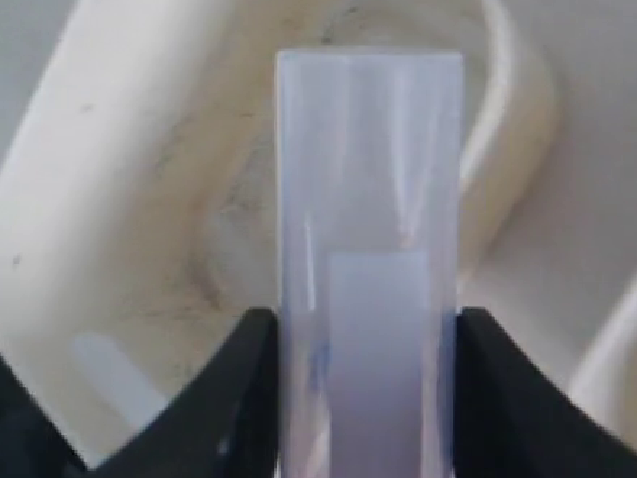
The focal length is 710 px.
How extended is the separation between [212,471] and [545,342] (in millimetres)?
298

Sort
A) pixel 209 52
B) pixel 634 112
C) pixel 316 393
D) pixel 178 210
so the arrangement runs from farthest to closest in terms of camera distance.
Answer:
1. pixel 178 210
2. pixel 209 52
3. pixel 634 112
4. pixel 316 393

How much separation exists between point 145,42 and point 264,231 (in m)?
0.13

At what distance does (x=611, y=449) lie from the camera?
75 millimetres

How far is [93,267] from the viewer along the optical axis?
1.272 ft

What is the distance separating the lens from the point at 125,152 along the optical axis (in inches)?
14.61

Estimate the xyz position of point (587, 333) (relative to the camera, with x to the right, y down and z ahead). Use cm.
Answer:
(12.6, 4.4, 33.4)

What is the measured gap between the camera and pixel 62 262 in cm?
37.2

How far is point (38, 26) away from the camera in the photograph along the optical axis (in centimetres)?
53.0

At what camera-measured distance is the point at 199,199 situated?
0.44m

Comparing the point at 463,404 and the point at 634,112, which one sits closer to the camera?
the point at 463,404

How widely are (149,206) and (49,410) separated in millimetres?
130

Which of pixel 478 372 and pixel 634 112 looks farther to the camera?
pixel 634 112

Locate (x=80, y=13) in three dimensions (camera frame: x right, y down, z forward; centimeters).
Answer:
(-10.2, -9.7, 30.9)

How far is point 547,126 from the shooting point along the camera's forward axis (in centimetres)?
32.5

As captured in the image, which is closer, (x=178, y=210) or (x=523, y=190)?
(x=523, y=190)

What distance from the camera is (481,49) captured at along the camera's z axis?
35.7 centimetres

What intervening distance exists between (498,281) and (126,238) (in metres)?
0.20

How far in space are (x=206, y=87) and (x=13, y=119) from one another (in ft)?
0.75

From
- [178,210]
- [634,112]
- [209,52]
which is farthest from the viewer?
[178,210]

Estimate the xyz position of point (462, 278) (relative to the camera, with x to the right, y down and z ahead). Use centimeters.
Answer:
(7.3, 2.0, 35.9)

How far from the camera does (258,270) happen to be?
1.400 ft

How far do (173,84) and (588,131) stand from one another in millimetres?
208
